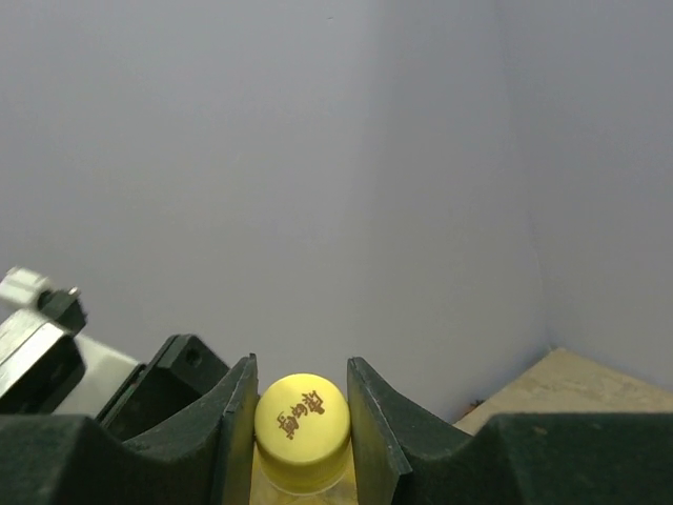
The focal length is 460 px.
Of the two, point (359, 372) and point (606, 389), the one nearest the camera is point (359, 372).
Point (452, 121) is at a depth of 73.2 centimeters.
Relative to the camera, point (320, 156) is deeper than point (41, 310) by 46.1 centimeters.
Along the camera's viewing axis, point (277, 288) is 64.9 centimeters out.
